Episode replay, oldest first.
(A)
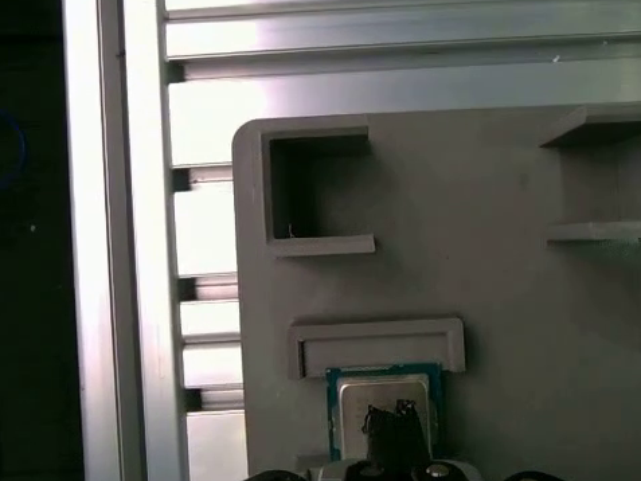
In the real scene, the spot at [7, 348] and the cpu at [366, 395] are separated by 1133 mm, point to point.
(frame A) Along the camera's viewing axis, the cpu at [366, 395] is 172 mm out.
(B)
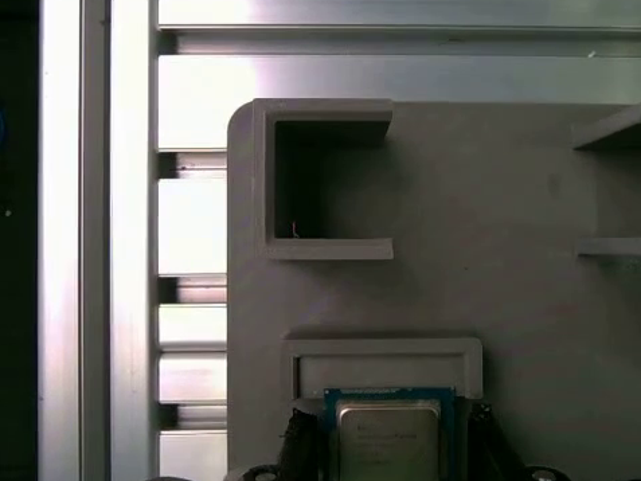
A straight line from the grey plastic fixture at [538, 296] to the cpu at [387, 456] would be 66 mm long.
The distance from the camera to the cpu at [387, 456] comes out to 149 mm.
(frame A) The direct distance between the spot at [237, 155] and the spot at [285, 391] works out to 85 mm.
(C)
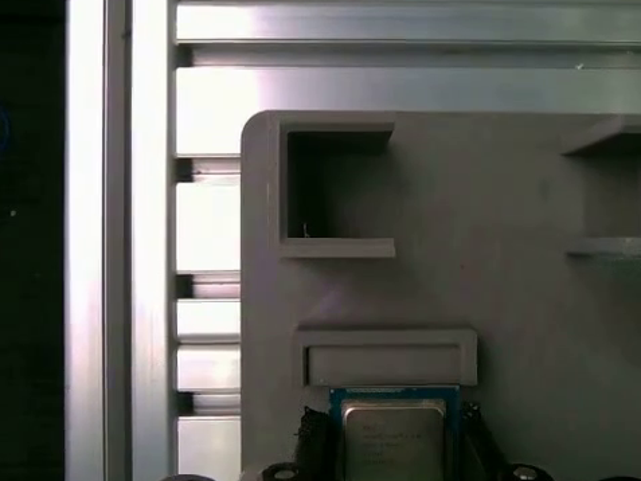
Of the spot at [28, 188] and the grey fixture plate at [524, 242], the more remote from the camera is the spot at [28, 188].
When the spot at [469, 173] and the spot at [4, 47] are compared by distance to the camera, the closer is the spot at [469, 173].
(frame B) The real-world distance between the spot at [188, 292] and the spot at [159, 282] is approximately 10 mm.
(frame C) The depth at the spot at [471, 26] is 181 mm.
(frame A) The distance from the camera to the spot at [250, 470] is 191 mm.
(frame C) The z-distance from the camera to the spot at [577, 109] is 179 mm.
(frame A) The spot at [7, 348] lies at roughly 1098 mm from the camera.
